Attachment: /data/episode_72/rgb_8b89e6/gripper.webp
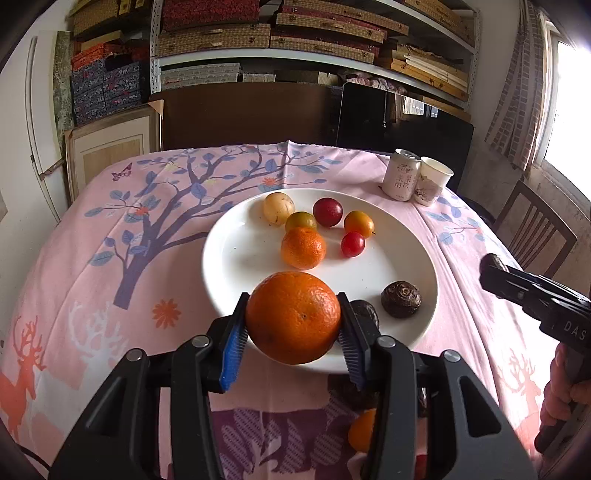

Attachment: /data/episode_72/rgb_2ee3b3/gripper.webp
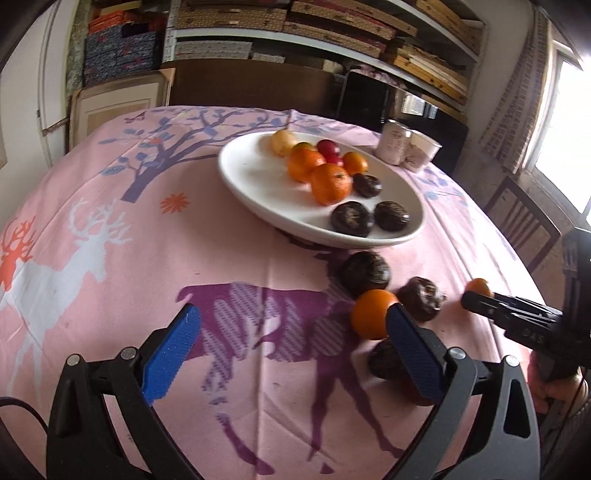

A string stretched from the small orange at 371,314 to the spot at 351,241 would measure 58 millimeters.
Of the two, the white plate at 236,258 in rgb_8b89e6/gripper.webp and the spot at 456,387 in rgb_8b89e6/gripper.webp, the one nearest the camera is the spot at 456,387 in rgb_8b89e6/gripper.webp.
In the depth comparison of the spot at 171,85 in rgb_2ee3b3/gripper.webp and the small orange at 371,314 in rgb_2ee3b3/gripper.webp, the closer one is the small orange at 371,314 in rgb_2ee3b3/gripper.webp.
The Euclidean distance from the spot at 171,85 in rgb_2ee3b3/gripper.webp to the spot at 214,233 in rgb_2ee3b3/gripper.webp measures 1103 millimeters.
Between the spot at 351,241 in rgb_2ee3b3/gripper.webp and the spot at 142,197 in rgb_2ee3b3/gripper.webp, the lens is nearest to the spot at 351,241 in rgb_2ee3b3/gripper.webp.
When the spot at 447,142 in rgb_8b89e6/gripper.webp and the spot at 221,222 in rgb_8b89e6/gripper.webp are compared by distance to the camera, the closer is the spot at 221,222 in rgb_8b89e6/gripper.webp.
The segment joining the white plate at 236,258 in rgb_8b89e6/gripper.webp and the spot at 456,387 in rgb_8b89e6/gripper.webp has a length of 232 millimeters.
